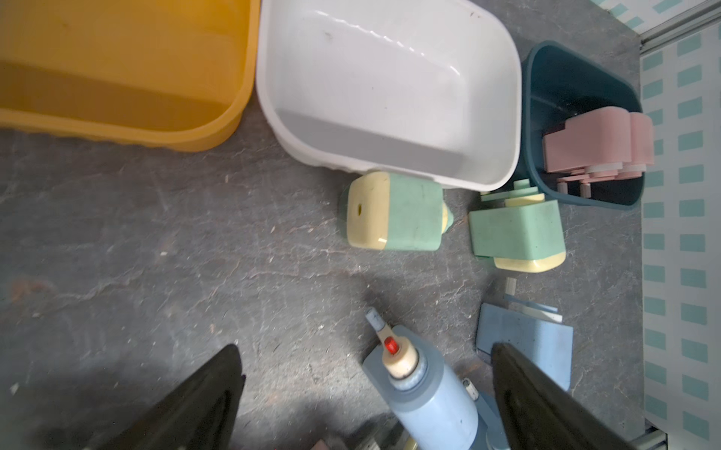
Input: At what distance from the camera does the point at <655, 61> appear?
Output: 52.8 centimetres
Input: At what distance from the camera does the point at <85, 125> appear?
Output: 12.8 centimetres
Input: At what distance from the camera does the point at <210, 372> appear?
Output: 8.0 centimetres
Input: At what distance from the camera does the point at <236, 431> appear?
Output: 20.4 centimetres
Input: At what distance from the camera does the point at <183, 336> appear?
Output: 19.4 centimetres
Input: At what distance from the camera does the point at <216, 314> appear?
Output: 20.3 centimetres
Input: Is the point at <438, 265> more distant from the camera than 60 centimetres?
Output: No
